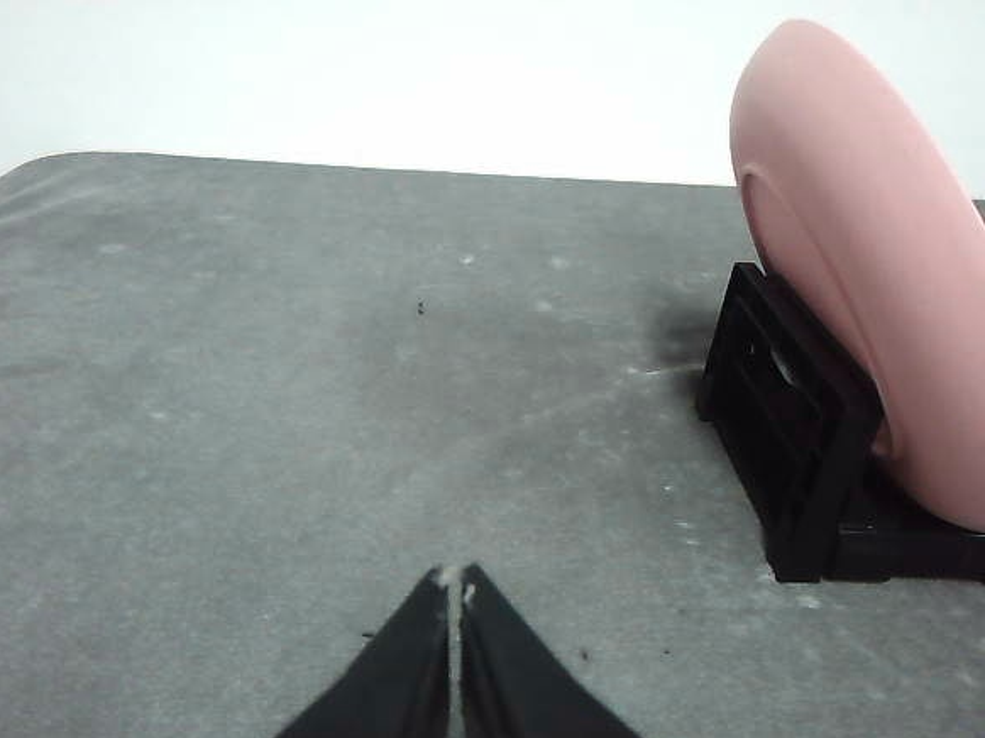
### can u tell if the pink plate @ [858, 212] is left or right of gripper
right

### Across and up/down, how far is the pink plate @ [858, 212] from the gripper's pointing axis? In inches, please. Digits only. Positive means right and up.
(4.5, 1.8)

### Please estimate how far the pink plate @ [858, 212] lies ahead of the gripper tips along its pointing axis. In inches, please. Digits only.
4.8

